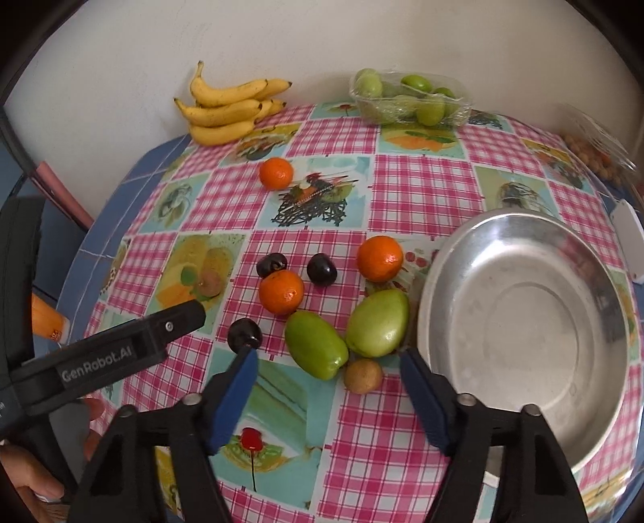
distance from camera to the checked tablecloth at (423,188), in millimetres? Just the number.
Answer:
238
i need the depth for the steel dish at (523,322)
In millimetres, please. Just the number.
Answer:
158
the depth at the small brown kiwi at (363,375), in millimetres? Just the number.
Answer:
150
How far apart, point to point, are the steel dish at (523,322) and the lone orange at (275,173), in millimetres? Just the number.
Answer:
289
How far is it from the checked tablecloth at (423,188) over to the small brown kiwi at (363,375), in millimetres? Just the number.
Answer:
200
